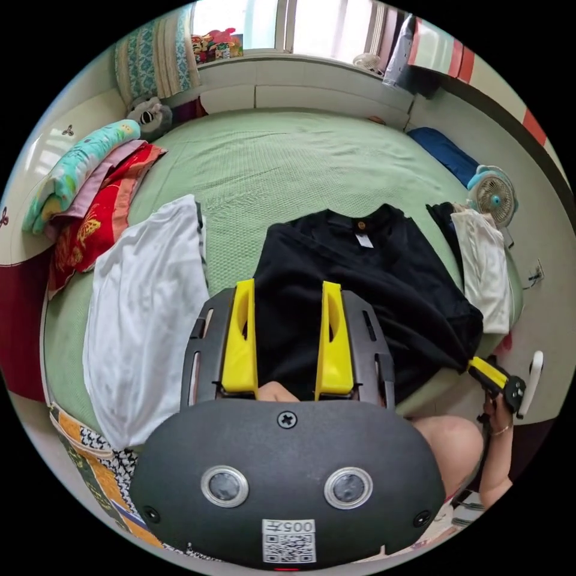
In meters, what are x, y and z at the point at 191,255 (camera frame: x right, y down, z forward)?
(-0.140, -0.053, 0.213)

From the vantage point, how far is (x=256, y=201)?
346mm

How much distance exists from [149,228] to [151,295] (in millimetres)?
133

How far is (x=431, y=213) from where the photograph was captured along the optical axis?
1.239 ft

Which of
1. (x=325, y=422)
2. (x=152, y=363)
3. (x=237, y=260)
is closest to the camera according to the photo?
(x=325, y=422)

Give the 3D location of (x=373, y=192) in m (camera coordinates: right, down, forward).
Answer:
(0.237, -0.281, 0.393)

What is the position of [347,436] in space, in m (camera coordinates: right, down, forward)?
(0.019, 0.048, 0.042)

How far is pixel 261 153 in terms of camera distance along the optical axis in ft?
1.460

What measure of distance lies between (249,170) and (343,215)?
0.981 ft

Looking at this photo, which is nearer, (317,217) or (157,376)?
(157,376)

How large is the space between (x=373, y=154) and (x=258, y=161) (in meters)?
0.496

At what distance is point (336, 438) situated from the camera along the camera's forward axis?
0.041m

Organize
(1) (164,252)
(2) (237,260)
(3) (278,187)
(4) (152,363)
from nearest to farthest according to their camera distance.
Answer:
(4) (152,363), (1) (164,252), (2) (237,260), (3) (278,187)

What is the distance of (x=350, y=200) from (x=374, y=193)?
98mm

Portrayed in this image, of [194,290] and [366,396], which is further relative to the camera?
[194,290]

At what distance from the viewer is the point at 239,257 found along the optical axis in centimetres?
29.2

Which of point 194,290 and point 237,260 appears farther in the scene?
point 237,260

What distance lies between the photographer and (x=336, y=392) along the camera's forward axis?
6.2 centimetres

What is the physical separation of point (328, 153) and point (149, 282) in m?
0.657

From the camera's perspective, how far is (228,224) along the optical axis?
12.48 inches

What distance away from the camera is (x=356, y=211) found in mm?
360

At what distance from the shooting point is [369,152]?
522 mm

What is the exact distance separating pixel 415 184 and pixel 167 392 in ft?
2.935
